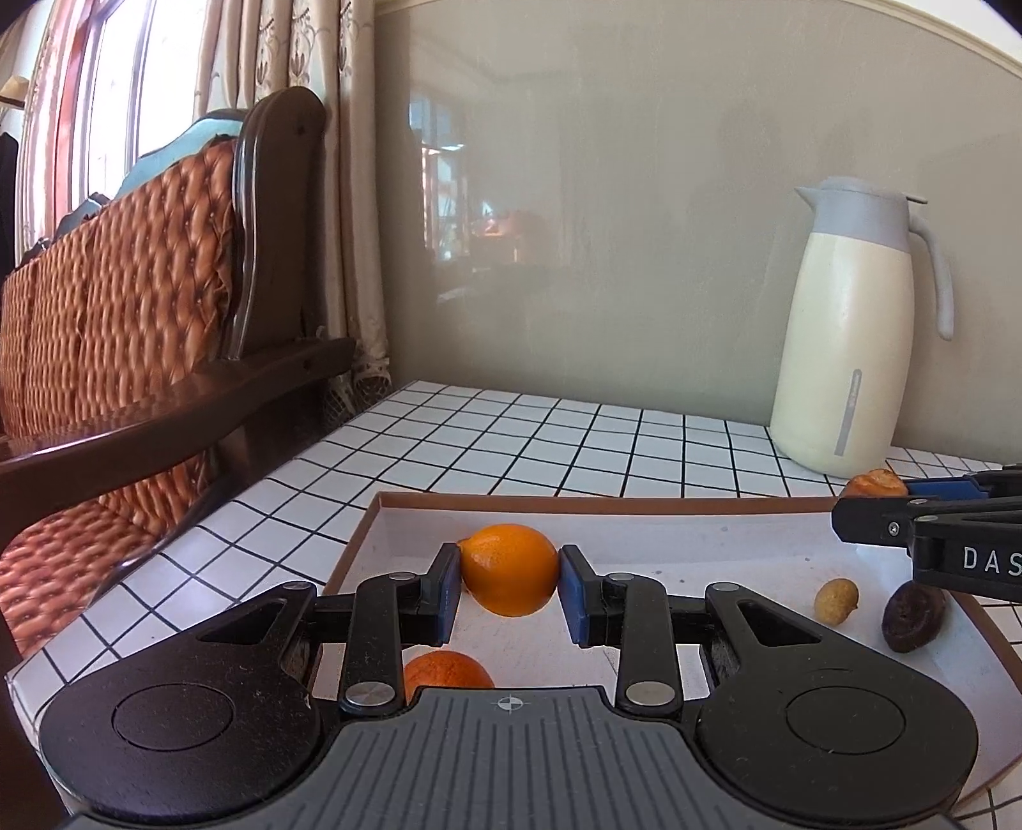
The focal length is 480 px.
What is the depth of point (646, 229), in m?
0.488
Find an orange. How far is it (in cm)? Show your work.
Position in the image: (509, 563)
Edges: (506, 524), (514, 616)
Apparent size = √((514 − 506)² + (616 − 524)²) = 92 px
Real size ≈ 2.9 cm
Distance = focal length × real size / apparent size = 480 × 2.9 / 92 = 15.1 cm
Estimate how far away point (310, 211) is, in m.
0.530
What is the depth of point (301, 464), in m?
0.402
